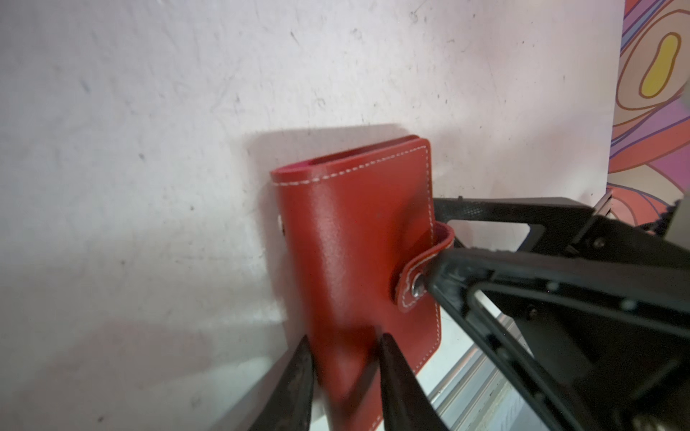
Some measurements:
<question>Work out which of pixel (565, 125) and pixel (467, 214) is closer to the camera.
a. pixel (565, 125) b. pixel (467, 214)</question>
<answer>b</answer>
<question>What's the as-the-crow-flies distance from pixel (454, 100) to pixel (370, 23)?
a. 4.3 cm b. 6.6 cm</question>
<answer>b</answer>
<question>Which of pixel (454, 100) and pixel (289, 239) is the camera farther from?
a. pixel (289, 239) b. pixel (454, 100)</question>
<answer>b</answer>
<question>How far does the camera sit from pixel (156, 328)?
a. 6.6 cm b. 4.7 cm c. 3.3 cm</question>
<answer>a</answer>
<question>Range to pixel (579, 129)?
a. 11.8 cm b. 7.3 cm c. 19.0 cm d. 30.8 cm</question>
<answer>d</answer>
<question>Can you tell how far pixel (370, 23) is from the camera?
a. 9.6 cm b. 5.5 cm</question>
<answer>a</answer>
